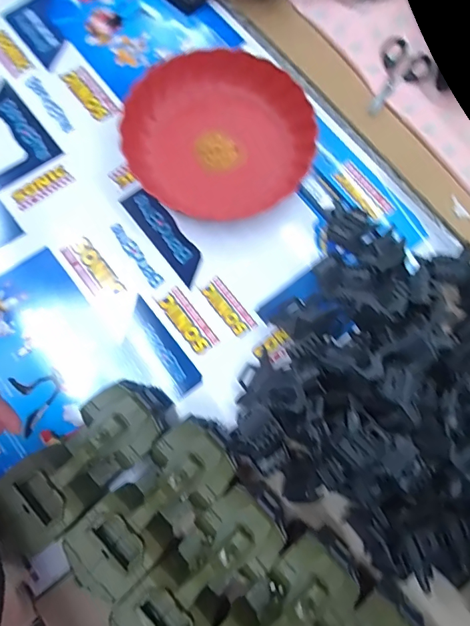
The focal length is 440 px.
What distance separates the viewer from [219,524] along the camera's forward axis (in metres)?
0.413

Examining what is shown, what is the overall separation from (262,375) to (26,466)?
26.3cm

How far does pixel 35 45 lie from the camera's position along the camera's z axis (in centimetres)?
63.2

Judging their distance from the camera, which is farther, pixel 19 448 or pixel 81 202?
pixel 81 202

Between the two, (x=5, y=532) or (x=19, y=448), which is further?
(x=19, y=448)

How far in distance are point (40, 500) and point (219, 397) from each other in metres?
0.210

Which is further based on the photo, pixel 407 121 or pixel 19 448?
pixel 407 121

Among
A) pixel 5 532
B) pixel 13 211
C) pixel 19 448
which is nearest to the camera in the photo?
pixel 5 532

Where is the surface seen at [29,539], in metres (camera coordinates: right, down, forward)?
(-0.193, 0.213, 0.408)

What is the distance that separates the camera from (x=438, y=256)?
21.23 inches

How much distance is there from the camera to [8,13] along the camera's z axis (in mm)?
641

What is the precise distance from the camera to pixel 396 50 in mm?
623

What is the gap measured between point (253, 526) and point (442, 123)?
0.569 meters

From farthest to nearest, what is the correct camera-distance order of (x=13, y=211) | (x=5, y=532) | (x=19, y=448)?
1. (x=13, y=211)
2. (x=19, y=448)
3. (x=5, y=532)

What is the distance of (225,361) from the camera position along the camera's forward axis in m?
0.518

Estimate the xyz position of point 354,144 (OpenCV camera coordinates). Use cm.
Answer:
(16.5, -23.3, 60.1)

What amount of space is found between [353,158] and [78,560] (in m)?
0.571

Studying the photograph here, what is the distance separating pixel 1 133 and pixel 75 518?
580mm

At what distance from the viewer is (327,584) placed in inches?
16.00

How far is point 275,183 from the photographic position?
0.573 metres

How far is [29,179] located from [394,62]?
1.737 feet

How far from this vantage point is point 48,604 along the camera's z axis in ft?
1.505

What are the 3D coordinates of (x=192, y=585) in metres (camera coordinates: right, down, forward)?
(-0.039, 0.253, 0.404)
